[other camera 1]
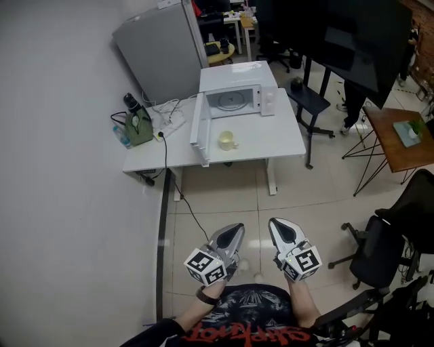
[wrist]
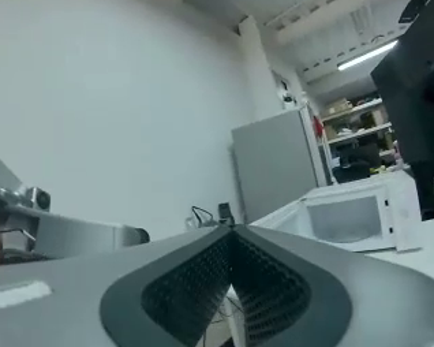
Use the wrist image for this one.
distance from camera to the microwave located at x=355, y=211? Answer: Approximately 875 millimetres.
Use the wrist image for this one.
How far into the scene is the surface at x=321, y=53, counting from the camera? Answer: Depth: 2834 millimetres.
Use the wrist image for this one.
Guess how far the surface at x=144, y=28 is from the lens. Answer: Estimated at 1146 millimetres.
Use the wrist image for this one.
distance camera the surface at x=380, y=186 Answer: The camera is 618 millimetres from the surface at x=380, y=186.
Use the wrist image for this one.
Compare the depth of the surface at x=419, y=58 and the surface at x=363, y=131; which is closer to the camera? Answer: It's the surface at x=419, y=58.
